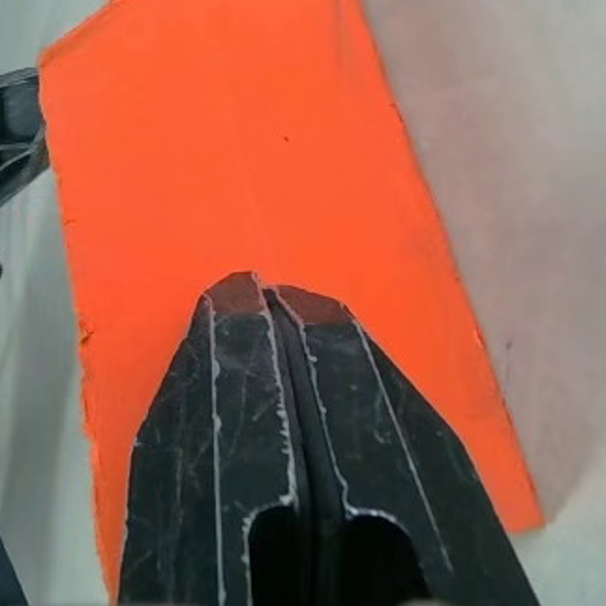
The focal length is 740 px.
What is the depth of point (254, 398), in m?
0.068
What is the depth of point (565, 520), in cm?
10.7
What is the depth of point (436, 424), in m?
0.068
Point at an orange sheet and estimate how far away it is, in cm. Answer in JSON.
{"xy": [227, 134], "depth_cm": 12.9}
